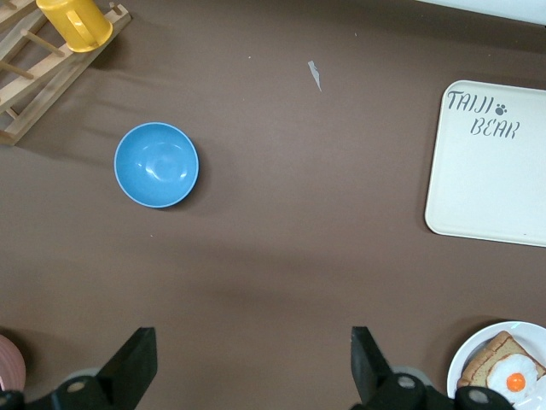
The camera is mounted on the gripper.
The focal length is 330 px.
Depth check: which is nearer the camera, the spot at pixel (127, 331) or the spot at pixel (74, 24)?
spot at pixel (74, 24)
Where along the depth axis is the blue bowl at (157, 165), counting from the camera? Report lengths in inches. No need to be exact.
22
Guess how far the spot at pixel (433, 354) is from the lens. Report lengths in inches. No need to be exact.
23
Report the depth value at the spot at pixel (12, 260). Report lengths in inches. No need to be exact.
23
